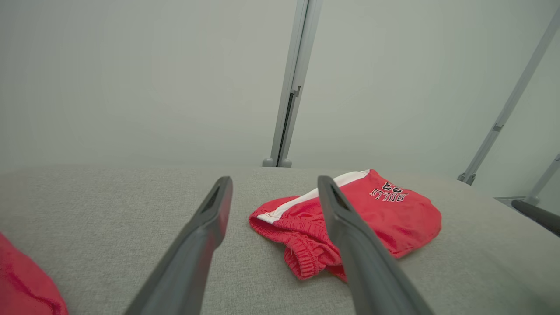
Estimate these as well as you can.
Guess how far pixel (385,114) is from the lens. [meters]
The depth is 0.803m.
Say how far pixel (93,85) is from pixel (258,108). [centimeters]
44.7cm or so.
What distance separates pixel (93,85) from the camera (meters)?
Roughly 0.550m.
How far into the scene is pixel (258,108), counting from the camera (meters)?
Its depth is about 0.689m.
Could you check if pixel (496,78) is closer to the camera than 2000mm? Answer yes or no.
yes
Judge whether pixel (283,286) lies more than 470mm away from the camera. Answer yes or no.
no
